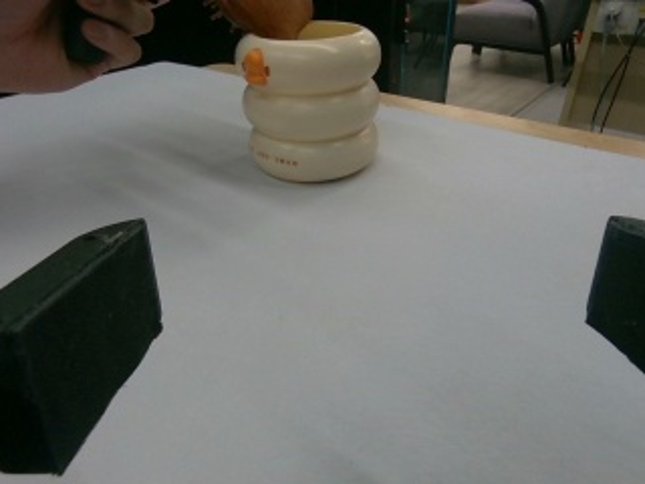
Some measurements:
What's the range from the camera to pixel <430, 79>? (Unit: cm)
Pixel <430, 79> sits about 195.6 centimetres away.
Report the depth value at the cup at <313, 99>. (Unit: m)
I'd say 0.302 metres.
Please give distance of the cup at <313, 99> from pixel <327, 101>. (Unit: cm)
I get 1.0 centimetres.
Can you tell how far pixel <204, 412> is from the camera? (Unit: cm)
It's roughly 17.8 centimetres from the lens.
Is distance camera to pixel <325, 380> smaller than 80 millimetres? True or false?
False
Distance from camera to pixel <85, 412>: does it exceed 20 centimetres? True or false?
False
